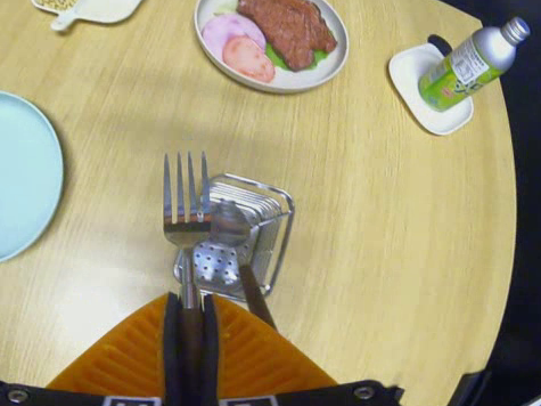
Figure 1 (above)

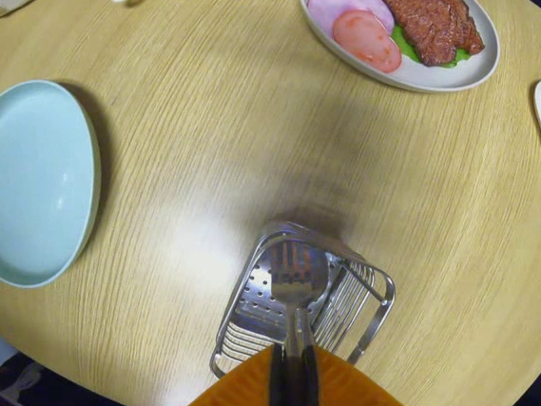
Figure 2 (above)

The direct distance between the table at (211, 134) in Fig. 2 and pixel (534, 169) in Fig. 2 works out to 12 in.
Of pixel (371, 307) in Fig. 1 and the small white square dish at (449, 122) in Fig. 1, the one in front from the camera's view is pixel (371, 307) in Fig. 1.
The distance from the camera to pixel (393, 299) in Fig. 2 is 9 in.
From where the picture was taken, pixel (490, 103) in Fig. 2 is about 9 in away.
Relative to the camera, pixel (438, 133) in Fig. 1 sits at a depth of 18 in.
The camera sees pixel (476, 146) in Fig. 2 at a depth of 9 in.
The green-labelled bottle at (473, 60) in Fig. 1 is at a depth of 14 in.
